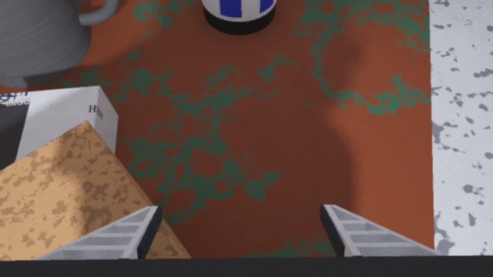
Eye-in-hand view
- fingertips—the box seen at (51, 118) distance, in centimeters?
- 15.4 centimetres.
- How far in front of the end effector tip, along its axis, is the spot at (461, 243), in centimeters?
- 7.9 centimetres.
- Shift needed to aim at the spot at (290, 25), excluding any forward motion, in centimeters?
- Right: 4.5 centimetres / up: 6.8 centimetres.
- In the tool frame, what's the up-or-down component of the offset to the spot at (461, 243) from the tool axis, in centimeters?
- Down: 6.5 centimetres.
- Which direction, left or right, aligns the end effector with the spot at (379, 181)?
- Right.
